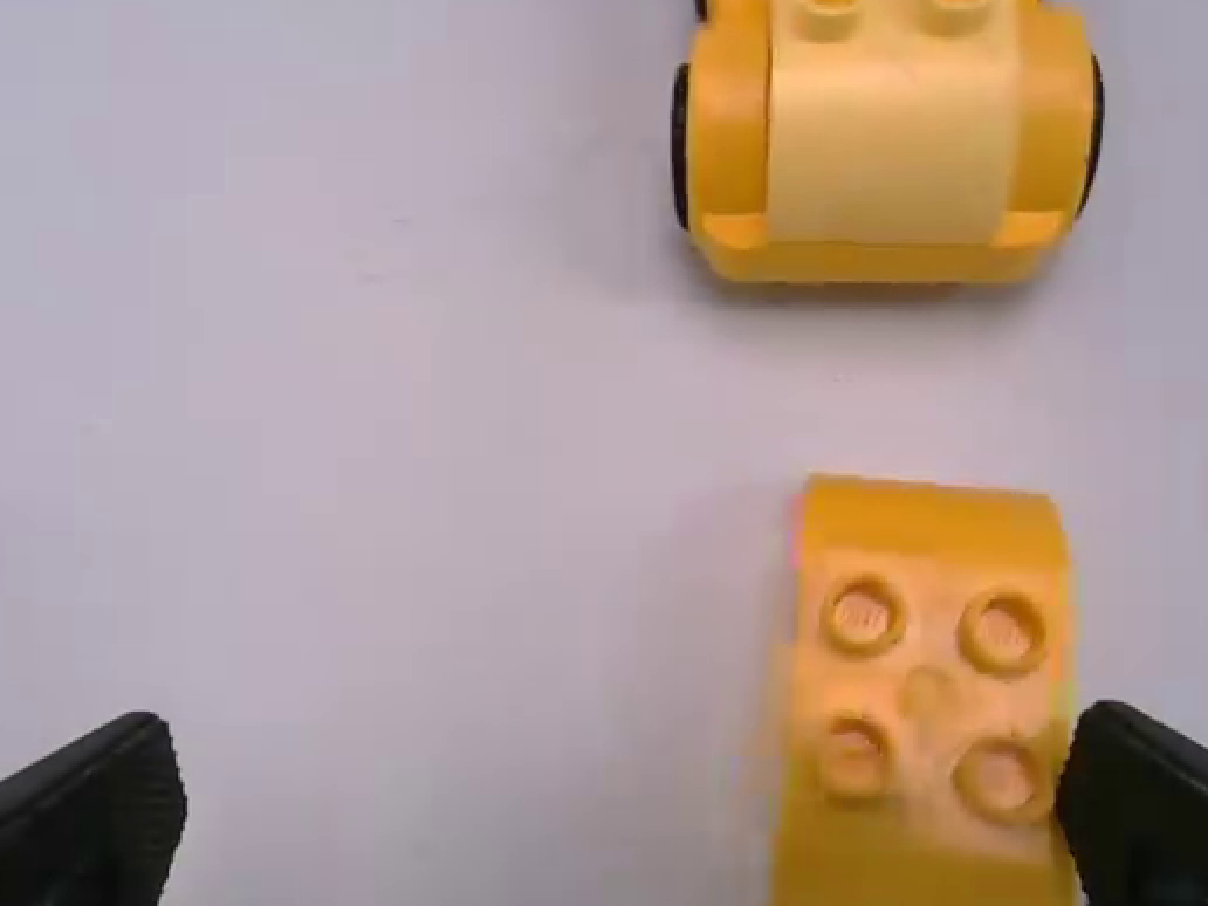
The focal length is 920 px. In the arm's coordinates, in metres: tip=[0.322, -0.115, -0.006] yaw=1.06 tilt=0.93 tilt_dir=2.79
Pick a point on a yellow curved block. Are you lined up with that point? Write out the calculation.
Yellow curved block: at (888, 108)
Where the gripper would land if it went straight down: (675, 787)
Error right in the picture ≈ 0.037 m
Error up in the picture ≈ 0.078 m
Picture right, in the arm's axes = (cos(yaw), sin(yaw)) = (cos(1.06), sin(1.06)) = (0.489, 0.872)
Picture up, in the arm's axes = (-sin(yaw), cos(yaw)) = (-0.872, 0.489)
Move = error right × picture right + error up × picture up = 0.037 × (0.489, 0.872) + 0.078 × (-0.872, 0.489) = (-0.050, 0.070) m
Target = tip + move = (0.322, -0.115) + (-0.050, 0.070) = (0.272, -0.045) m
Distance to move = √((-0.050)² + 0.070²) = 0.086 m
Lined up (within 0.02 m)? 0.086 ≥ 0.02, so no
